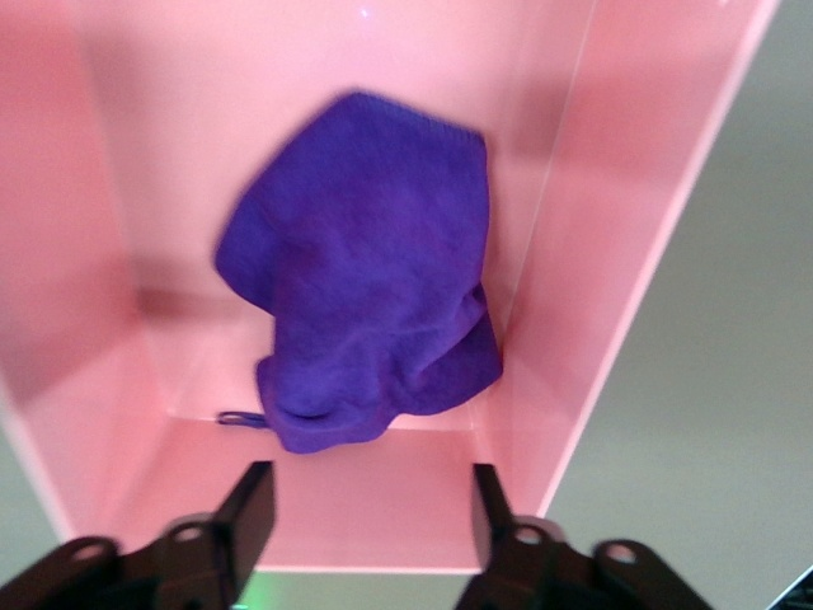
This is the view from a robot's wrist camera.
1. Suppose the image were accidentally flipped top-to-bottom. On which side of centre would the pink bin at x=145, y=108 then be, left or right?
Left.
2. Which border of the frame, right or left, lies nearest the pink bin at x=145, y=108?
Left.
